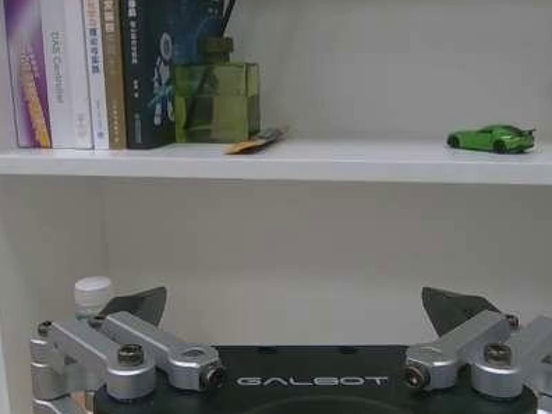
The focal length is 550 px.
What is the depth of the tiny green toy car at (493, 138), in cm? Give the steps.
Actual span ≈ 7.7 cm
Edge pixels: (448, 138), (533, 138)
Apparent span = 533 - 448 = 85 px
Depth = focal length * actual span / apparent span = 550 * 7.7 / 85 = 49.8 cm
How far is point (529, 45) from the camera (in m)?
0.65
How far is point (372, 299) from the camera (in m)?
0.74
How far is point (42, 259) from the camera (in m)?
0.66
